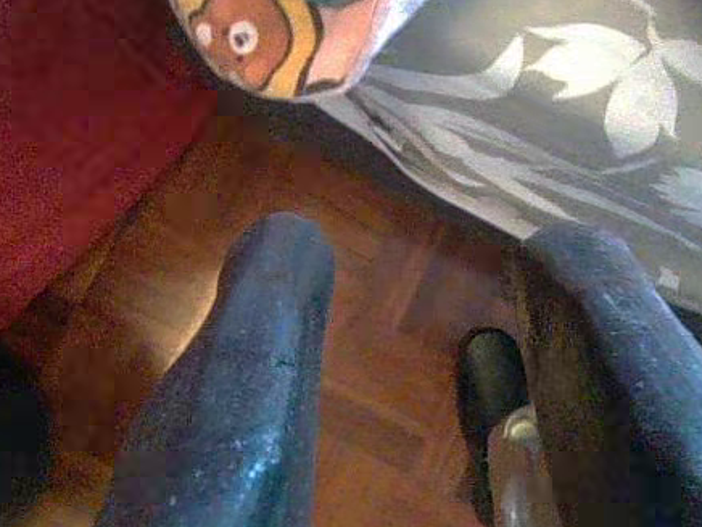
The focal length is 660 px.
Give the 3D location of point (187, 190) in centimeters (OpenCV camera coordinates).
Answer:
(-16.6, -7.4, 66.4)

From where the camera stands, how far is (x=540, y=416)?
93 mm

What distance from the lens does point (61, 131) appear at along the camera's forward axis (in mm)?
498

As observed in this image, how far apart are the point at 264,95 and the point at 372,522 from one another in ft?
1.684

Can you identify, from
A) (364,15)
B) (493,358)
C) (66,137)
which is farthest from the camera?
(493,358)

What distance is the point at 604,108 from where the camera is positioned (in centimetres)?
27.7

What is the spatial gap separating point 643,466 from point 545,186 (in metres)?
0.325

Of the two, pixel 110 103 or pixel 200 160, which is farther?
pixel 200 160

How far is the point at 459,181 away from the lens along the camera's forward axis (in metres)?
0.422

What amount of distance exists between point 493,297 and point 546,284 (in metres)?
0.585

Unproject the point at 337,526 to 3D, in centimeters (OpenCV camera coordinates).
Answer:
(-1.3, 26.1, 66.5)

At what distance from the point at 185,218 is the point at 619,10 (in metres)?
0.500

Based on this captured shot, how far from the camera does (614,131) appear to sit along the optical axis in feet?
0.931

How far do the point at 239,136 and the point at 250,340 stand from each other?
617 mm

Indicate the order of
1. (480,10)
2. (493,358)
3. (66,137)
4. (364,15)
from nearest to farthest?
(364,15)
(480,10)
(66,137)
(493,358)

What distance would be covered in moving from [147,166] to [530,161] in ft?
1.276

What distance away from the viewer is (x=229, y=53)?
10.75 inches

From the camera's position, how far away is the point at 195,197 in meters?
0.664

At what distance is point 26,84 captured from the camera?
448 millimetres

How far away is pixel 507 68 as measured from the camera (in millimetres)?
279

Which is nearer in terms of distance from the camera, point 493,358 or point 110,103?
point 110,103

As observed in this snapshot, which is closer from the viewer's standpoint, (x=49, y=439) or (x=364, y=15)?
(x=364, y=15)

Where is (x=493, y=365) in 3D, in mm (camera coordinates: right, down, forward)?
(134, 95, 610)
